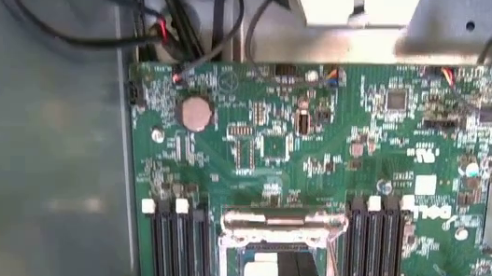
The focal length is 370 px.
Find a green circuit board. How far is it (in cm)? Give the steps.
Position in the image: (313, 136)
Edges: (135, 192), (486, 195)
Size in the image = sqrt((486 - 135)^2 + (195 - 192)^2) = 351 px
True size ≈ 22.4 cm
Depth = focal length * true size / size in the image = 370 * 22.4 / 351 = 23.6 cm
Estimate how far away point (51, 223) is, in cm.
14.6
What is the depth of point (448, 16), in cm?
22.5
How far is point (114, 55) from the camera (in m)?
0.20
